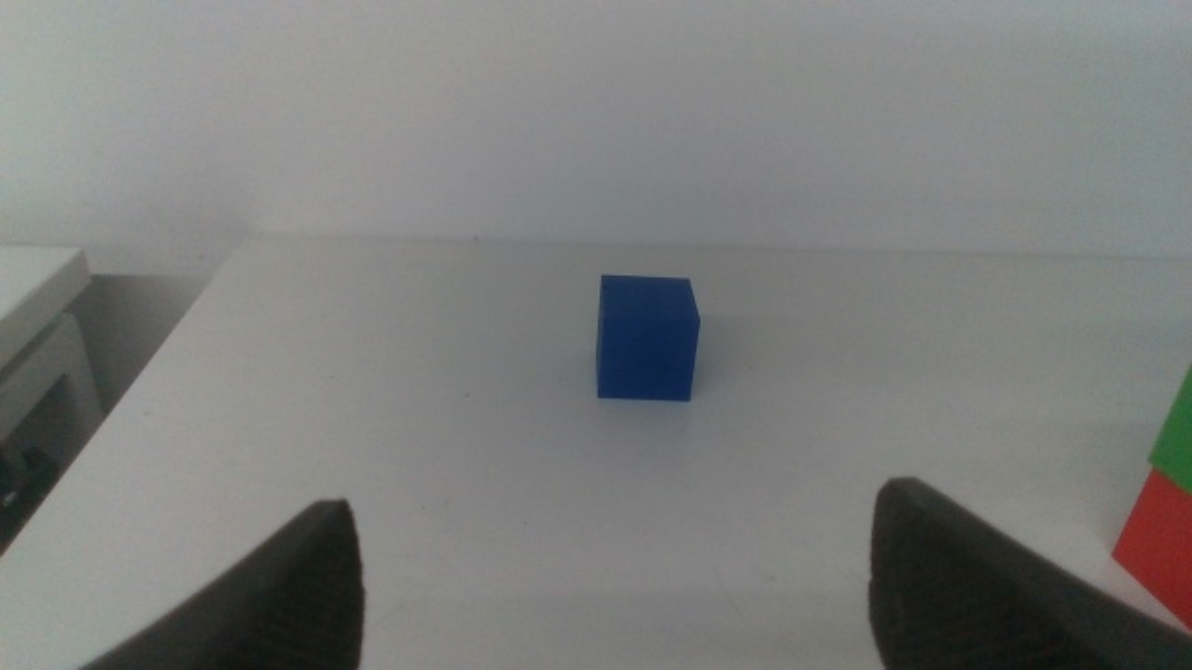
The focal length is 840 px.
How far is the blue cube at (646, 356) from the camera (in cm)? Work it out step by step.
Physical size ≈ 6.8 cm
Edge pixels: (644, 399), (651, 278)
Size in pixels = √((651 - 644)² + (399 - 278)²) = 121 px
Depth = focal length × physical size / size in pixels = 840 × 6.8 / 121 = 47.2 cm
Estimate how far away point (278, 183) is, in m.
0.623
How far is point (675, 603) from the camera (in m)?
0.335
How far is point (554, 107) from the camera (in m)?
0.602
